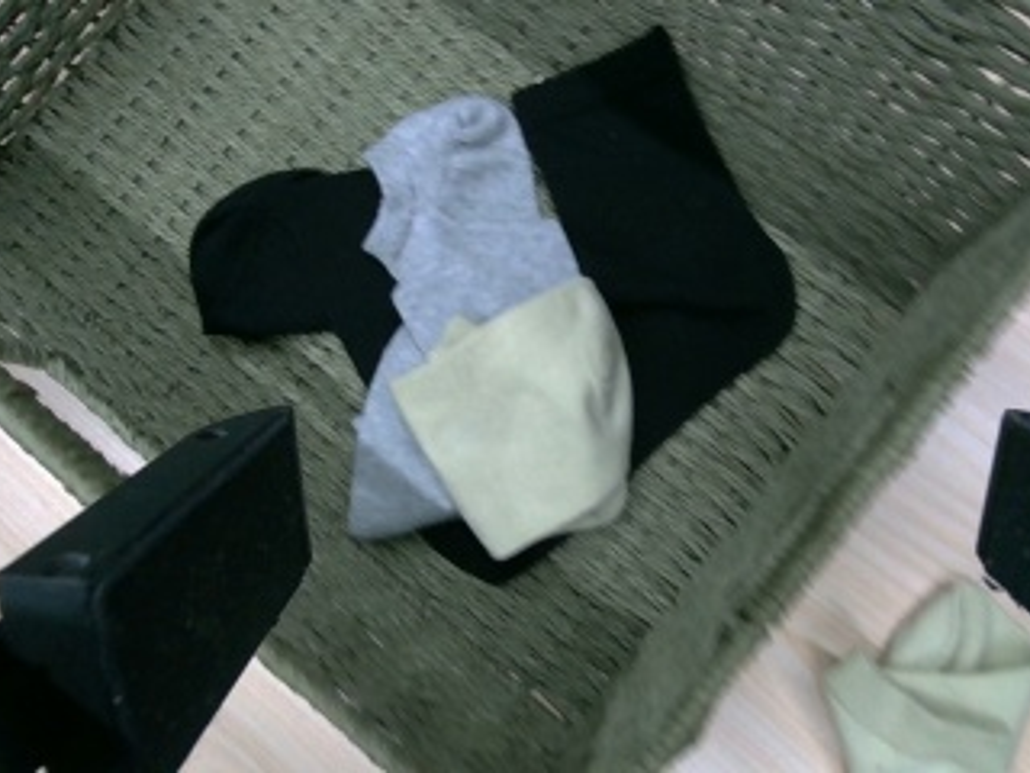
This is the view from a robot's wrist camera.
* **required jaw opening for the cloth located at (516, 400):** 8 cm
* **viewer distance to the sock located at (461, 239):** 28 cm
